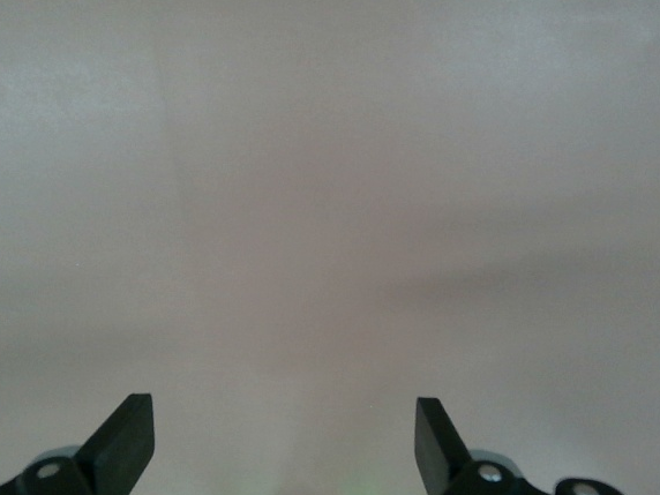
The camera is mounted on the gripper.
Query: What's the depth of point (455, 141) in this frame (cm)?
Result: 53.7cm
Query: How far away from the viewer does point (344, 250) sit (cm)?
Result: 55.9cm
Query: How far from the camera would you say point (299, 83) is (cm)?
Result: 50.9cm
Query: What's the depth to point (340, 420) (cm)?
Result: 61.7cm
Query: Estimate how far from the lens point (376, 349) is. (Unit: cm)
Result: 59.4cm
